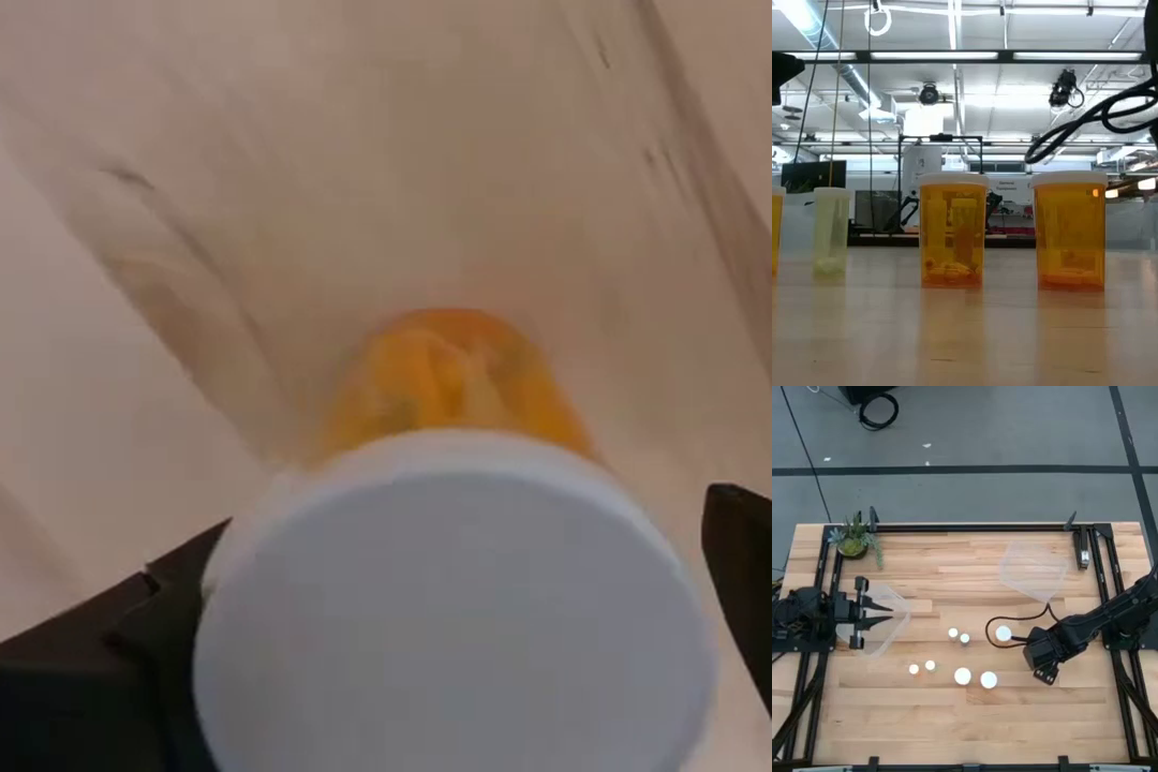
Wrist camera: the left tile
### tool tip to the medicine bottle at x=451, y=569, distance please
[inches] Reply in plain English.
The distance separating the medicine bottle at x=451, y=569 from the fingertips is 1.9 inches.

